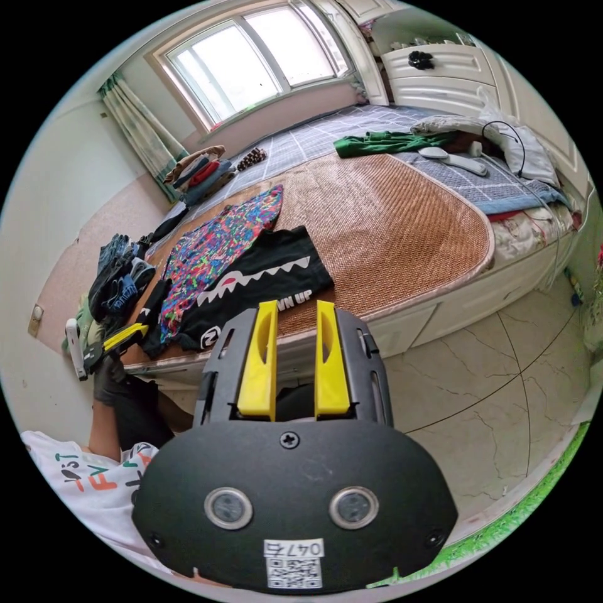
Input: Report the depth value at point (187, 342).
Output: 11.9 inches
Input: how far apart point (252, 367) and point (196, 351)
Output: 11.1 inches
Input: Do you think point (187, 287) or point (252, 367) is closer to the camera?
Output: point (252, 367)
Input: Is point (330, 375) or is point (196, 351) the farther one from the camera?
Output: point (196, 351)
